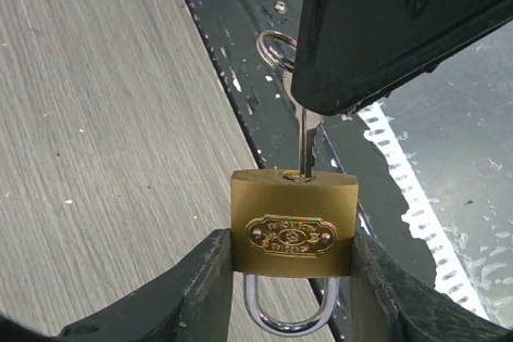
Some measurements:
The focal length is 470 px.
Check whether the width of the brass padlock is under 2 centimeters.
Nope.
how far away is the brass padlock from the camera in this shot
13.4 centimeters.
